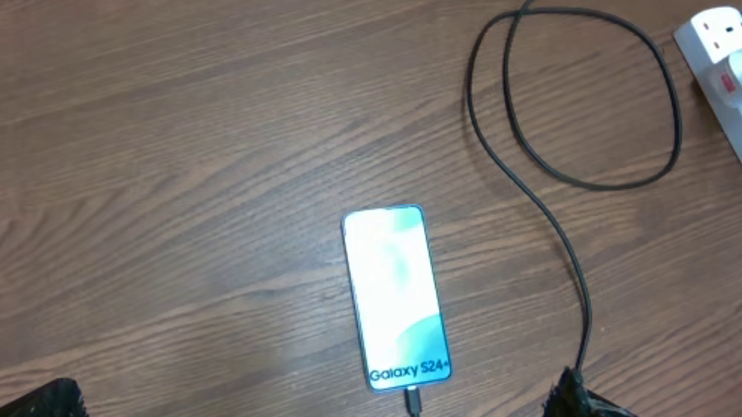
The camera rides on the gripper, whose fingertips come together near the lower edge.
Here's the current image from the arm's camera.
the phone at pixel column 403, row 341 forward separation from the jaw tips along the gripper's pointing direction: 27cm
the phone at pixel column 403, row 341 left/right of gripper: right
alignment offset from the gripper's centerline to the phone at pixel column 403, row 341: right by 7cm, then down by 20cm
